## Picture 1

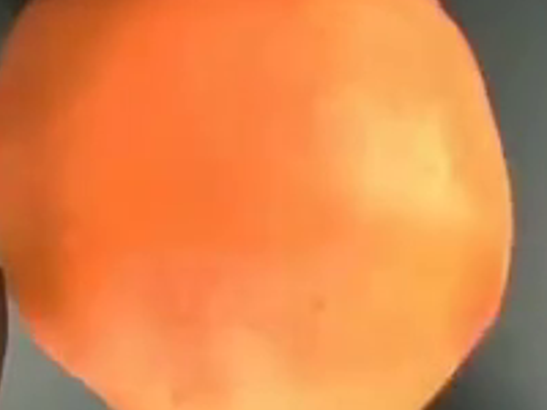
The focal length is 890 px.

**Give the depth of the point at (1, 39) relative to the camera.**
14.3 centimeters

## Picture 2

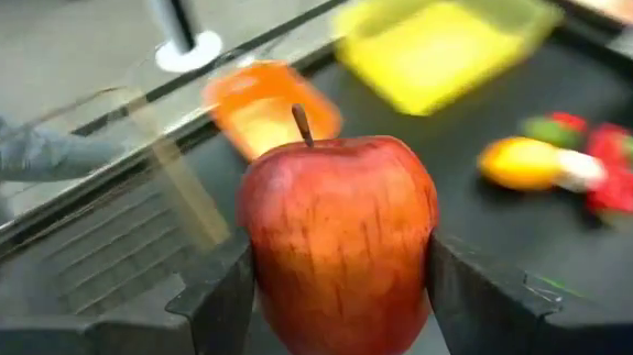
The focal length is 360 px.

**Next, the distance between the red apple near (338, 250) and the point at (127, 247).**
39.0 centimeters

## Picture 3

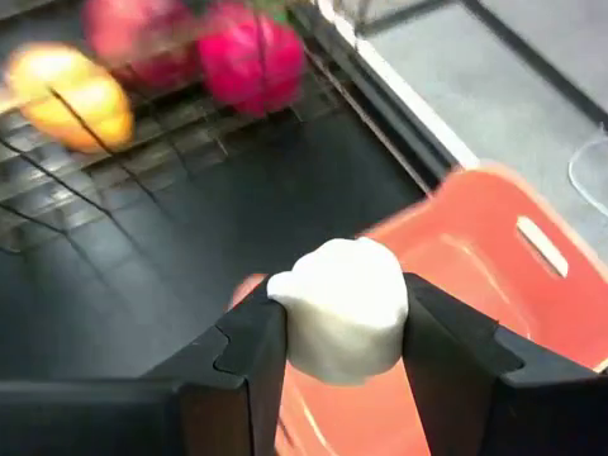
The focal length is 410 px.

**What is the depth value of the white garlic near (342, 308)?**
8.8 centimeters

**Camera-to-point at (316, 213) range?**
25.2 centimeters

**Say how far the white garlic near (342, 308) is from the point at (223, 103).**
20.6 centimeters

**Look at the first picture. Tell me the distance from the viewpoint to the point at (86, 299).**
9.9 centimeters

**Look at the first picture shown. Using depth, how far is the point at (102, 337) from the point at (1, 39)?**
6.5 centimeters

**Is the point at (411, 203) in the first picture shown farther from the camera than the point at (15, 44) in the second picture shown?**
Nope

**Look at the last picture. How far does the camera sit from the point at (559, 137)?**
125.9 centimeters

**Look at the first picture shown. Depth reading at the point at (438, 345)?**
10.5 centimeters

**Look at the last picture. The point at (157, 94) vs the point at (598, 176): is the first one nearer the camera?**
Yep

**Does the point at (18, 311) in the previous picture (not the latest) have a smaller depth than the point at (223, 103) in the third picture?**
Nope

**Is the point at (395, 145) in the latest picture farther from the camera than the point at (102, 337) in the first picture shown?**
Yep

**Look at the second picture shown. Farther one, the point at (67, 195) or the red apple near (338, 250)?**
The point at (67, 195)

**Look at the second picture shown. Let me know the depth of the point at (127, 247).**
40.1 centimeters

